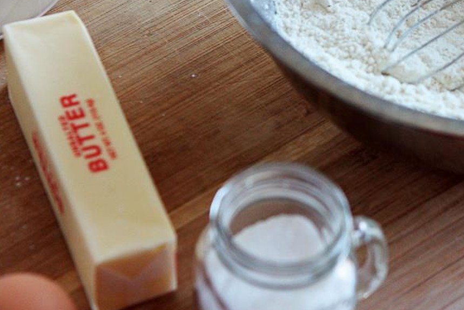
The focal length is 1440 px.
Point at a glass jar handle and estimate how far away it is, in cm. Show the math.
Location: (374, 255)
Endpoints: (367, 218), (371, 294)
Size in pixels = √((371 − 367)² + (294 − 218)²) = 76 px
Physical size ≈ 2.9 cm
Distance from the camera = focal length × physical size / size in pixels = 1440 × 2.9 / 76 = 54.9 cm
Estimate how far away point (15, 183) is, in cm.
62.1
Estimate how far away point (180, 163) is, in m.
0.63
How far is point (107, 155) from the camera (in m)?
0.58
